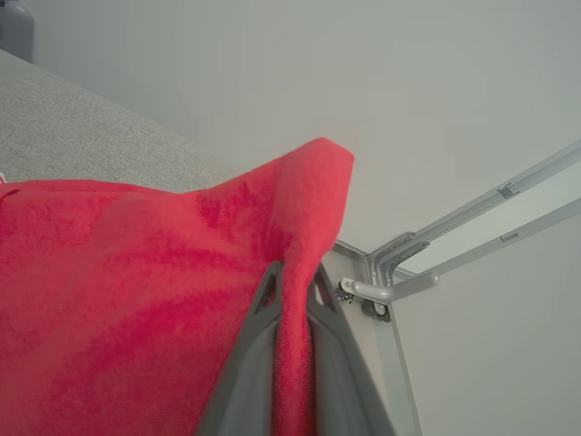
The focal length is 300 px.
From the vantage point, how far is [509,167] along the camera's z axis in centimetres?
63.6

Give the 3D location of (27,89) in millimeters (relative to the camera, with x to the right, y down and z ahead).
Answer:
(-229, -111, 260)

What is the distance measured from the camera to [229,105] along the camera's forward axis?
0.552 metres

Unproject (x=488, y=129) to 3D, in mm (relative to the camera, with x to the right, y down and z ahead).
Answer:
(379, -168, 576)

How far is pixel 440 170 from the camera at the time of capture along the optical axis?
0.646 meters

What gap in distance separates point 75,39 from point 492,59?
25.88 inches

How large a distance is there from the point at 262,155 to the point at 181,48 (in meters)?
0.226

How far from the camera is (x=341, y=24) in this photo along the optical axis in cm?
46.2

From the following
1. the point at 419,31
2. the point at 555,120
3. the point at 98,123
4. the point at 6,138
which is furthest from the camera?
the point at 555,120

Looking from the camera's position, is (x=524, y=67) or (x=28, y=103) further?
(x=524, y=67)

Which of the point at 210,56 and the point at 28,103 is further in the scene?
the point at 210,56

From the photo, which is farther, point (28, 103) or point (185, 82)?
point (185, 82)

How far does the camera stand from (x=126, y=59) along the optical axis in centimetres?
49.4

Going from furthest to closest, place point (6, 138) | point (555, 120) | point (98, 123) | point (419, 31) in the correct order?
point (555, 120) → point (419, 31) → point (98, 123) → point (6, 138)

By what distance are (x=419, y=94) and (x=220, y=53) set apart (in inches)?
13.46

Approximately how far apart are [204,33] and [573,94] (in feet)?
2.083

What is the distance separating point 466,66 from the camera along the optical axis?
49.9cm

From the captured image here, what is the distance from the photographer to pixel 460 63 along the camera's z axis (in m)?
0.495

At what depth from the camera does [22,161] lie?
0.714ft

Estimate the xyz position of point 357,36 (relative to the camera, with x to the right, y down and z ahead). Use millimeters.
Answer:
(103, -276, 473)

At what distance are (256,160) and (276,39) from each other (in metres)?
0.223

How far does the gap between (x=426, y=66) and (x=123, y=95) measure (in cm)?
51.6

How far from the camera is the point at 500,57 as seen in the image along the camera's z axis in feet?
1.597
